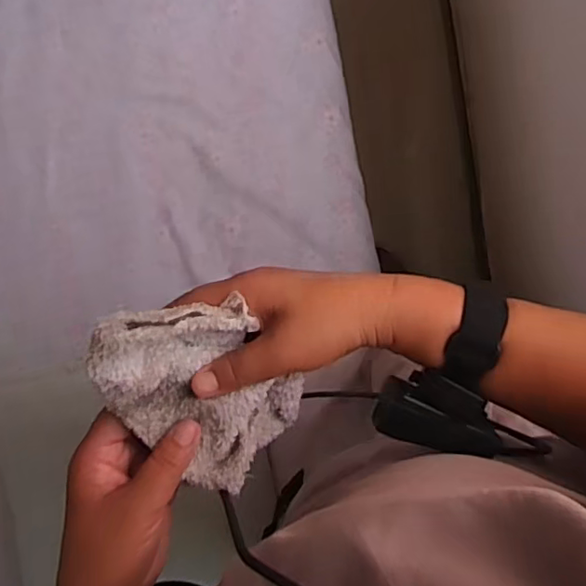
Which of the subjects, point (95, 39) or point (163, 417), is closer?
point (163, 417)

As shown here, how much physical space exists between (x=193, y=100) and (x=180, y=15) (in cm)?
12.7

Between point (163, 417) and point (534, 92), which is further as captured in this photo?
point (534, 92)

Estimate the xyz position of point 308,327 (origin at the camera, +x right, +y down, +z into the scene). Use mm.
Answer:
(8, 19, 330)

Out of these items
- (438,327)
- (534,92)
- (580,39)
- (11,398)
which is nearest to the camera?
(438,327)

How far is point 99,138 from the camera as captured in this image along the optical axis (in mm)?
945

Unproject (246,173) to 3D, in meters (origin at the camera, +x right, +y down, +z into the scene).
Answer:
(-0.072, -0.182, 0.913)

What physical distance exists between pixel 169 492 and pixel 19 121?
81.7cm

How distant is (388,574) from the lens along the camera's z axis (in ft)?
0.72

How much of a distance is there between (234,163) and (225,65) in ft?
0.48

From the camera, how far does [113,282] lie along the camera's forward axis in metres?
0.94

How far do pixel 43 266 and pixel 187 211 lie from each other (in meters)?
0.25

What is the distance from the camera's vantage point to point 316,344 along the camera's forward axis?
0.33 m

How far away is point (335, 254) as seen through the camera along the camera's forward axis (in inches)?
34.76

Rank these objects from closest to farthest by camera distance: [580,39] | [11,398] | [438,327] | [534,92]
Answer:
[438,327]
[580,39]
[534,92]
[11,398]

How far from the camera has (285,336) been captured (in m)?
0.33

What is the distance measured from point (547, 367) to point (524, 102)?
72.2 cm

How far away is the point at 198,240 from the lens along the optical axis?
0.94 metres

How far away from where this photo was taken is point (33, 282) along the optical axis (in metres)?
0.95

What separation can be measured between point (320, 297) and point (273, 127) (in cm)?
62.1

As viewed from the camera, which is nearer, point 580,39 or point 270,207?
point 580,39

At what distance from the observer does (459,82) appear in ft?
3.89

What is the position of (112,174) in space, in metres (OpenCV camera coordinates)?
(-0.286, -0.187, 0.947)
